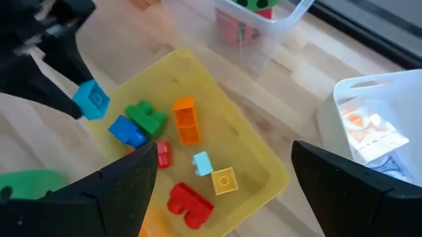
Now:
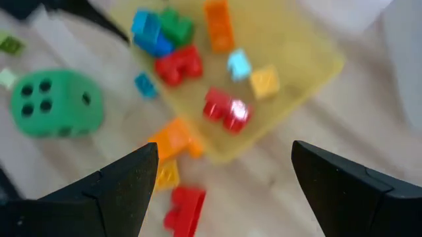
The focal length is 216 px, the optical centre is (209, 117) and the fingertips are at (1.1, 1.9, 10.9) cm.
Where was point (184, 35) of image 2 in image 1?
[155, 130]
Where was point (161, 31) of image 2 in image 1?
[135, 125]
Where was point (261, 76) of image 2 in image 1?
[221, 176]
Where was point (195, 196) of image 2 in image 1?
out of view
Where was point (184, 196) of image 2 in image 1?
out of view
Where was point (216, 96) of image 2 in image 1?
[179, 194]
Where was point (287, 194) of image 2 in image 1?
out of view
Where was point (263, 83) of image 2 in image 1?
[223, 182]
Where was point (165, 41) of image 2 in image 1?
[138, 133]
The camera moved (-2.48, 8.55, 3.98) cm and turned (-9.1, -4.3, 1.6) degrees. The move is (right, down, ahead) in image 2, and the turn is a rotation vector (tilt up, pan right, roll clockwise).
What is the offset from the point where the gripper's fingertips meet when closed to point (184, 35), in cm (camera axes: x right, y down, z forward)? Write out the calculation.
Same point in image 1: (155, 130)
Lens distortion: small
Without the rotation = (155, 130) rotated by (9.1, 4.3, -1.6) degrees = (172, 97)
Parallax in y = 97 - 35 = 62 px
Pixels from centre = 97 - 117 = -20 px
Depth = (focal length × move down - pixels from centre × move ahead) / parallax = (216 × 8.55 - (-20) × 3.98) / 62 = (1846.8 - (-79.6)) / 62 = 1926.4 / 62 = 31.1 cm
Right of the camera = (x - centre x) × depth / focal length = (184 - 209) × 31.1 / 216 = -3.6 cm
Down from the camera = (y - centre y) × depth / focal length = (35 - 117) × 31.1 / 216 = -11.8 cm
Offset = (right, down, depth) - fingertips = (-3.6, -11.8, 31.1) - (1.1, 1.9, 10.9) = (-4.7, -13.7, 20.2) cm
Is that point where the fingertips would close? no
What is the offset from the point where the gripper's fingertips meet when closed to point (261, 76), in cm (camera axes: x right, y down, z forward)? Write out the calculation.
Same point in image 1: (221, 176)
Lens distortion: small
Without the rotation = (221, 176) rotated by (9.1, 4.3, -1.6) degrees = (238, 140)
Parallax in y = 140 - 76 = 64 px
Pixels from centre = 140 - 117 = 23 px
Depth = (focal length × move down - pixels from centre × move ahead) / parallax = (216 × 8.55 - 23 × 3.98) / 64 = (1846.8 - 91.54) / 64 = 1755.26 / 64 = 27.4 cm
Right of the camera = (x - centre x) × depth / focal length = (261 - 209) × 27.4 / 216 = 6.6 cm
Down from the camera = (y - centre y) × depth / focal length = (76 - 117) × 27.4 / 216 = -5.2 cm
Offset = (right, down, depth) - fingertips = (6.6, -5.2, 27.4) - (1.1, 1.9, 10.9) = (5.5, -7.1, 16.5) cm
Is that point where the fingertips would close? no
